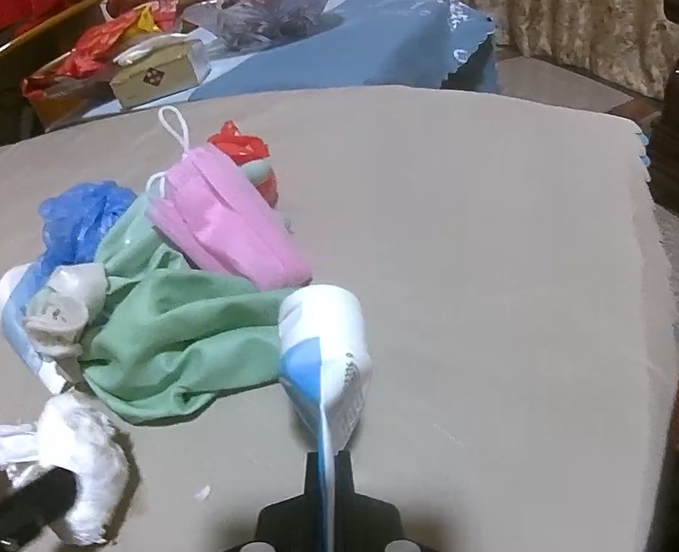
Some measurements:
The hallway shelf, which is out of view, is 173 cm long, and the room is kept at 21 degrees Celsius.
Relative to the camera, is the surface at [374, 331] farther off than the surface at [575, 542]? Write 1 for yes and 0 for no. Answer: 1
When you look at this picture and think about how far things are from the camera, which would you say is nearer, the surface at [559, 466] or the surface at [503, 328]? Answer: The surface at [559, 466]
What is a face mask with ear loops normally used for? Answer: It is worn over the nose and mouth to help block germs and dust.
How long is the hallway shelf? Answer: The hallway shelf is 173 cm long.
what depth is the flattened blue-and-white tube near [326, 356] at
Round it. Answer: Roughly 12 centimetres
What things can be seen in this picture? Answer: Pink face mask, green cloth, blue and red plastic bags, blue-and-white items, white wads, a small box, gripper
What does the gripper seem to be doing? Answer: It seems to be picking up a blue-and-white item while clearing clutter from a table.
